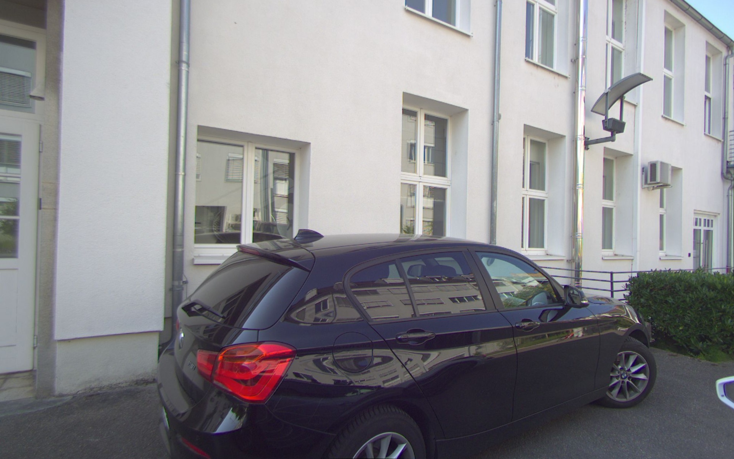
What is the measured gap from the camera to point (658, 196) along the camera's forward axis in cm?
1101

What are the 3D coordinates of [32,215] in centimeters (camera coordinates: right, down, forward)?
(-279, -14, 311)

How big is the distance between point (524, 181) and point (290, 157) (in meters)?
5.31

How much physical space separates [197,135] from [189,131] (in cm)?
10

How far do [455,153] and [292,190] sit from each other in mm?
2944

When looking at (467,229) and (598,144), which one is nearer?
(467,229)

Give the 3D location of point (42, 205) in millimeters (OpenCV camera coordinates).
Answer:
(-2705, -215, 3110)

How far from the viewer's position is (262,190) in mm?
8726

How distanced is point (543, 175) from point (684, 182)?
6198mm

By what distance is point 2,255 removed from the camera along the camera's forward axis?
11.6 ft

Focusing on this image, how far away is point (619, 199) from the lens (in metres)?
9.36

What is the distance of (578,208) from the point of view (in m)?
8.12

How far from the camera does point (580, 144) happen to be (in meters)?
8.12

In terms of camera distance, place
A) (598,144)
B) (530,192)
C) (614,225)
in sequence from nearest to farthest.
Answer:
(530,192)
(598,144)
(614,225)

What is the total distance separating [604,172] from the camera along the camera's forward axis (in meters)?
9.70

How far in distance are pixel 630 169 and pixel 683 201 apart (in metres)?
3.30

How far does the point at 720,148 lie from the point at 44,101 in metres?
16.7

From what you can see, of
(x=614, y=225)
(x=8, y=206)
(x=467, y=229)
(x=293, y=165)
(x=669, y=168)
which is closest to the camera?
(x=8, y=206)

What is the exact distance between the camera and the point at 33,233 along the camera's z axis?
10.1 ft

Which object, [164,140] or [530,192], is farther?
[530,192]

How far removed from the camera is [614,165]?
9.50m

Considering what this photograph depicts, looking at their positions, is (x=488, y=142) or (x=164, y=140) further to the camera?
(x=488, y=142)

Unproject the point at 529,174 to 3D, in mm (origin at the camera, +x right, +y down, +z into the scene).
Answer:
(3560, -1226, 8408)
